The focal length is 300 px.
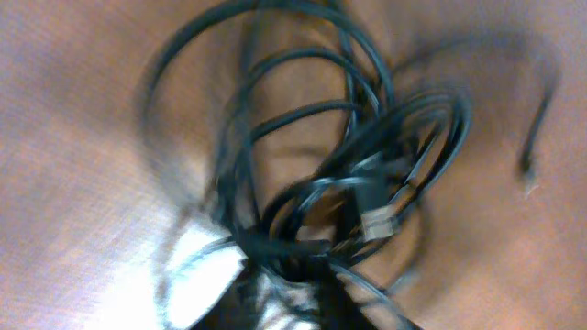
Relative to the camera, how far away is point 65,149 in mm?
94

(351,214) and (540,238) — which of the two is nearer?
(351,214)

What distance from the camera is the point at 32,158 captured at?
91mm

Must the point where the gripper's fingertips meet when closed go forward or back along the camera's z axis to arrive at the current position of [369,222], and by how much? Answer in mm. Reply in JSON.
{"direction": "forward", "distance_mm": 29}

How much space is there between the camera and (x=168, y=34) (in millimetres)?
94

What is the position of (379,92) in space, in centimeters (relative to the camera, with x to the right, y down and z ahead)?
(3.8, -3.3, 13.2)

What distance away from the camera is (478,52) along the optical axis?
147 mm

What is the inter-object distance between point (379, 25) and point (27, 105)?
125 mm

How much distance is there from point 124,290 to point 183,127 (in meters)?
0.071

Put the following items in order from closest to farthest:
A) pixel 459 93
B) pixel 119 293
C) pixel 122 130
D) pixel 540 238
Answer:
pixel 122 130
pixel 119 293
pixel 459 93
pixel 540 238

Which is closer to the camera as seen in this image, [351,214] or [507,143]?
[351,214]

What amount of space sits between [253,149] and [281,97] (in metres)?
0.023

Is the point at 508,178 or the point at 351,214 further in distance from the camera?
the point at 508,178

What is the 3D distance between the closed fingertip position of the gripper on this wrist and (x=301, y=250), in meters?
0.014

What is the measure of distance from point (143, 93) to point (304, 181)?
0.069 m

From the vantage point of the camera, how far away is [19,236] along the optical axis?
3.84 inches

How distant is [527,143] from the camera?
19.1 cm

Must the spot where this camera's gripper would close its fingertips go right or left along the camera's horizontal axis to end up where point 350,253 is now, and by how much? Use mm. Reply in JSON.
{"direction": "right", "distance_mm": 28}

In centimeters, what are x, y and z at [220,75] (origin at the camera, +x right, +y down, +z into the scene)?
(-2.6, -3.2, 10.4)

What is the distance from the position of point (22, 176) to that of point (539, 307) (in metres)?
0.418

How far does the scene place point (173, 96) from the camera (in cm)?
10.1

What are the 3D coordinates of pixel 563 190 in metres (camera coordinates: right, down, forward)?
(0.213, 0.019, 0.232)

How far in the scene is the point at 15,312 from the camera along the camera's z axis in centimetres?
10.6

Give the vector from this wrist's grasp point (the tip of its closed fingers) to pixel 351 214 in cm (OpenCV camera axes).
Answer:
(2.6, -1.2, 3.6)

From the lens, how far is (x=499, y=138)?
0.178 metres

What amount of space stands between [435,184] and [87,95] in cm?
16.7

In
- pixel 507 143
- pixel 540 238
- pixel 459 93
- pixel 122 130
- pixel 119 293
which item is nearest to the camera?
pixel 122 130
